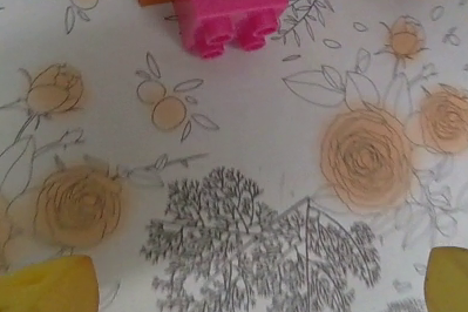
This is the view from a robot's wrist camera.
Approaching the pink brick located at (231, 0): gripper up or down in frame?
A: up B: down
A: up
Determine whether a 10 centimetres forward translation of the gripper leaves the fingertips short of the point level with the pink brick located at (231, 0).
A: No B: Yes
A: No
